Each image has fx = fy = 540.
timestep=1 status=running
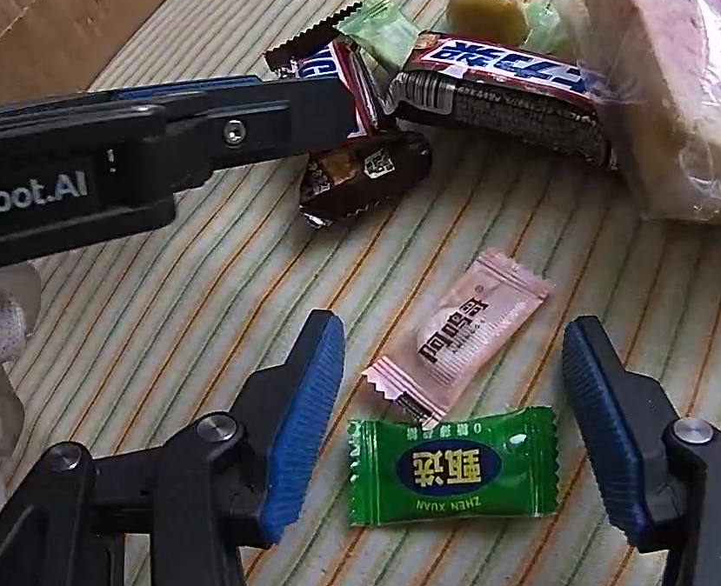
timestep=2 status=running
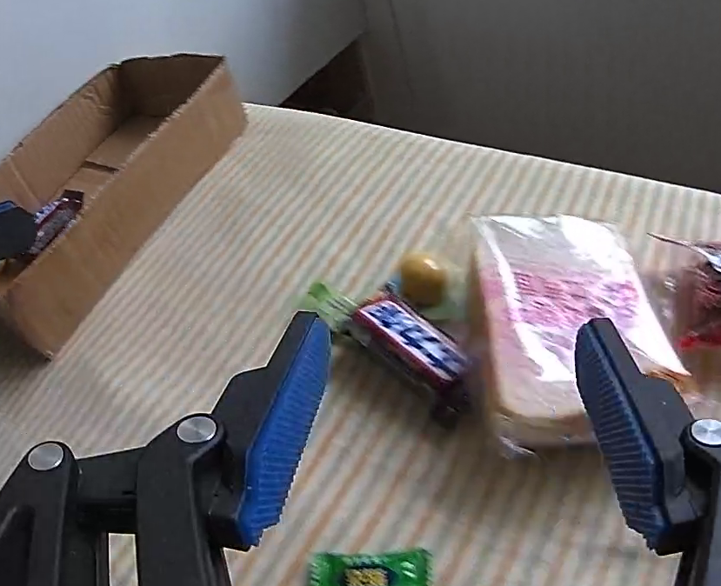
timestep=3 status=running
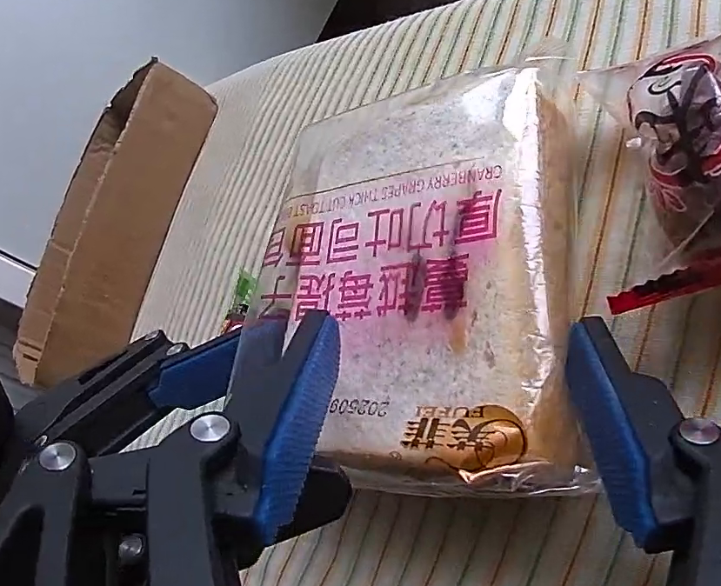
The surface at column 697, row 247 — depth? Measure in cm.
8.6 cm or so.

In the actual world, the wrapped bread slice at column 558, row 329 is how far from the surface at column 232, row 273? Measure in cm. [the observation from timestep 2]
It comes to 19.9 cm.

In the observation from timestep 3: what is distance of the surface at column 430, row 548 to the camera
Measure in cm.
The surface at column 430, row 548 sits about 13.9 cm away.

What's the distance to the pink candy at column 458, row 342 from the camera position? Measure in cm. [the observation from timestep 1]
12.6 cm or so.

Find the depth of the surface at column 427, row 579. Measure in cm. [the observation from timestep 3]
Approximately 13.6 cm.

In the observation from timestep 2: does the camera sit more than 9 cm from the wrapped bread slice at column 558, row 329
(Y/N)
Y

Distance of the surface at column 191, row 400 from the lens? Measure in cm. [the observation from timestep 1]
14.8 cm from the camera.

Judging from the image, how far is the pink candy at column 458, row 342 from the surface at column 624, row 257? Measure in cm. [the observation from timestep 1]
Around 4.9 cm.

